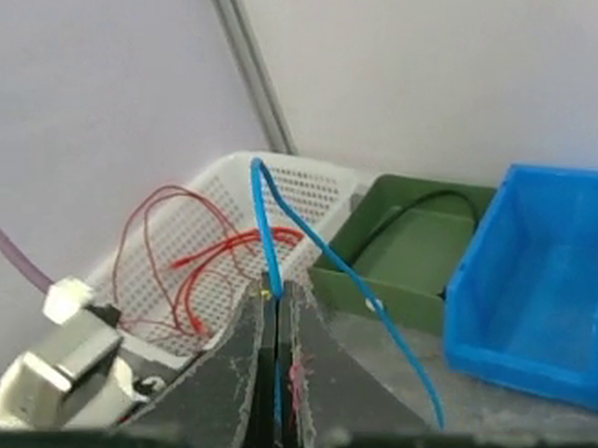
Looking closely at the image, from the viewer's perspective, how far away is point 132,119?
0.94 metres

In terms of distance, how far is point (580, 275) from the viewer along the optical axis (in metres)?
0.82

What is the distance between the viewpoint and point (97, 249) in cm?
94.1

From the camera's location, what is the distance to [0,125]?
80.5 centimetres

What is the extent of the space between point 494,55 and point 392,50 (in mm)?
137

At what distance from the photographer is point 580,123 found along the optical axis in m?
0.79

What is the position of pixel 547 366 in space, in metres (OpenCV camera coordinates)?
(0.234, 0.134, 0.680)

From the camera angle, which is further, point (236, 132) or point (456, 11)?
point (236, 132)

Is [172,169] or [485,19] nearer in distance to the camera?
[485,19]

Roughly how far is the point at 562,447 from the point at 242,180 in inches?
40.88

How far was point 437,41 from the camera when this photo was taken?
0.83 metres

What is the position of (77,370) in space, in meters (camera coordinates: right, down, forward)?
(-0.091, 0.060, 0.295)

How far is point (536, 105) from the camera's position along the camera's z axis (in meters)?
0.81

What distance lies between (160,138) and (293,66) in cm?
21.5

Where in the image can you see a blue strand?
(269, 242)

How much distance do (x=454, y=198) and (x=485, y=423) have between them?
32.0cm

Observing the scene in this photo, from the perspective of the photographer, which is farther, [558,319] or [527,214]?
[527,214]

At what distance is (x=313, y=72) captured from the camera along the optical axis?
997mm
